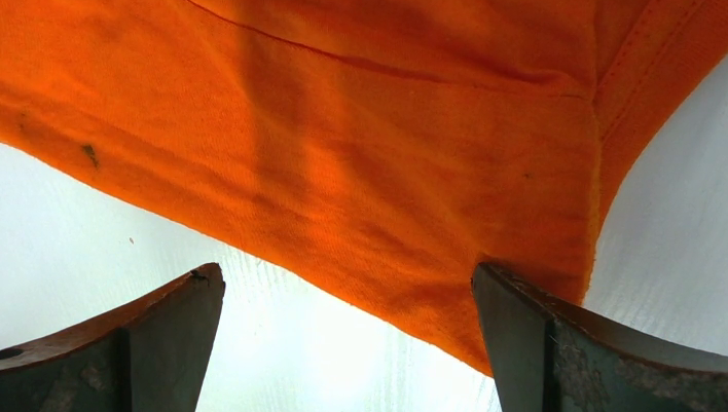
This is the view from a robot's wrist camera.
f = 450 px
pixel 658,35 to pixel 362,157 dist (m) = 0.089
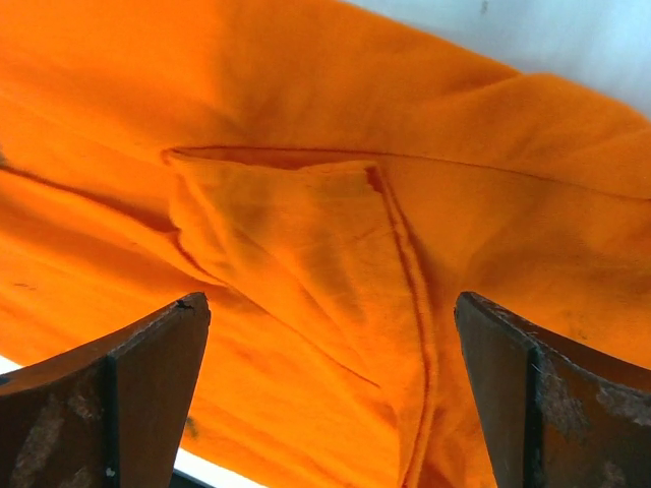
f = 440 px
pixel 358,65 to pixel 358,161 dist (m) = 0.031
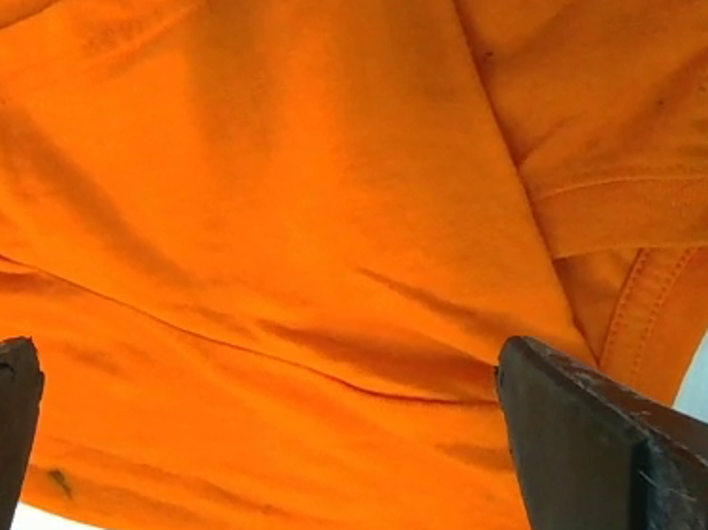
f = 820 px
pixel 472,385 to pixel 450,361 dist (m) = 0.010
